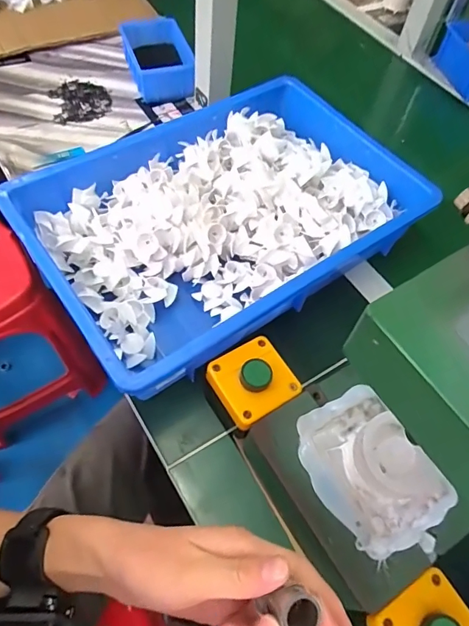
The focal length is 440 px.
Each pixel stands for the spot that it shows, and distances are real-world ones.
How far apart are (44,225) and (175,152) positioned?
192mm

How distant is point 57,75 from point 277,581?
0.78 m

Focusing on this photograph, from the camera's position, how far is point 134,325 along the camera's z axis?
1.532 ft

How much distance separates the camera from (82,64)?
0.74 meters

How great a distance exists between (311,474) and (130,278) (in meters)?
0.28

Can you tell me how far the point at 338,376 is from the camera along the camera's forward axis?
0.41 m

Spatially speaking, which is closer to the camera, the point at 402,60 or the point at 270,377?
the point at 270,377

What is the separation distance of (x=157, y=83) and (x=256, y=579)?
67.6cm

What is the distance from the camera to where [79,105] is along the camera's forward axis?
2.244 ft

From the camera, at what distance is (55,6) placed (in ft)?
2.66

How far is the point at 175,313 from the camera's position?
1.635 ft

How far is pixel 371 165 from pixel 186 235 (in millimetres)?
267

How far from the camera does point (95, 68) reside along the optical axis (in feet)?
2.43

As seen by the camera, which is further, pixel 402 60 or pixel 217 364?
pixel 402 60

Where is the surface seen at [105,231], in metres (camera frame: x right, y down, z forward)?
(-0.151, -0.094, 0.520)

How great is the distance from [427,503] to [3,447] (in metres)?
1.09

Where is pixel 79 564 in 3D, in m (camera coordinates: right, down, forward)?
(-0.099, 0.161, 0.279)

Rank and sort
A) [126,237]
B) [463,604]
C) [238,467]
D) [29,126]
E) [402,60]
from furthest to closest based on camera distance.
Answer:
1. [402,60]
2. [29,126]
3. [126,237]
4. [238,467]
5. [463,604]

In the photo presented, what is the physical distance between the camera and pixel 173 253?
19.70 inches

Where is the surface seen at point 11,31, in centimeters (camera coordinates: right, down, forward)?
(-40.8, -51.3, 82.0)

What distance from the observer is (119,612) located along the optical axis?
1.923 ft

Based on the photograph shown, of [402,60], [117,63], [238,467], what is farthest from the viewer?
[402,60]

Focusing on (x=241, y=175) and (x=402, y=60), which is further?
(x=402, y=60)
